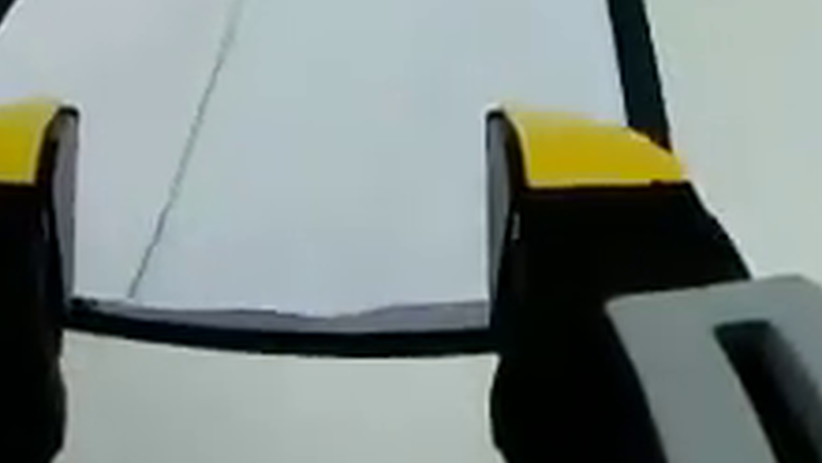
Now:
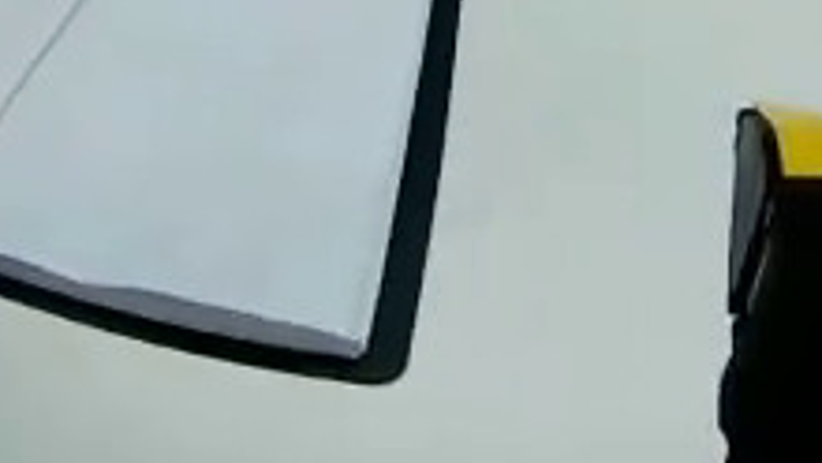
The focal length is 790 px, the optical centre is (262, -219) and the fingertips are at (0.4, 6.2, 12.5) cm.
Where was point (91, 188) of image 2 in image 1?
[308, 211]
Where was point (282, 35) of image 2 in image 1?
out of view
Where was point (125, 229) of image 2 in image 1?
[357, 245]
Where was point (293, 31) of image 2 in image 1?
out of view
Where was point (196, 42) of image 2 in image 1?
[368, 26]
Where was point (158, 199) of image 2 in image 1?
[384, 202]
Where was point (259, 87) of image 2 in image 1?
[449, 53]
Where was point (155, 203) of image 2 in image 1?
[381, 207]
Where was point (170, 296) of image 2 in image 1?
[434, 305]
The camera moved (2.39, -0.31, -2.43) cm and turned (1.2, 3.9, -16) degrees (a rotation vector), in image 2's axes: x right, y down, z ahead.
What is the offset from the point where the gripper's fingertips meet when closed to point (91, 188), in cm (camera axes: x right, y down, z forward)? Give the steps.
Same point in image 1: (308, 211)
Lens distortion: too large to triangulate
Depth ≈ 29.2 cm
Right of the camera ≈ -7.1 cm
Down from the camera ≈ 17.0 cm
From the fingertips = (right, down, depth) − fingertips = (-7.1, 17.0, 29.2) − (0.4, 6.2, 12.5) = (-7.5, 10.8, 16.7) cm
Would closing now pinch that exact spot? no
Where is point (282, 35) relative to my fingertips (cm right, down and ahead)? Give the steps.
Same point in image 1: out of view, so can't triangulate
Depth ≈ 38.1 cm
Right of the camera ≈ 1.0 cm
Down from the camera ≈ 12.7 cm
From the fingertips = (right, down, depth) − fingertips = (1.0, 12.7, 38.1) − (0.4, 6.2, 12.5) = (0.6, 6.5, 25.6) cm
Would closing now pinch that exact spot? no
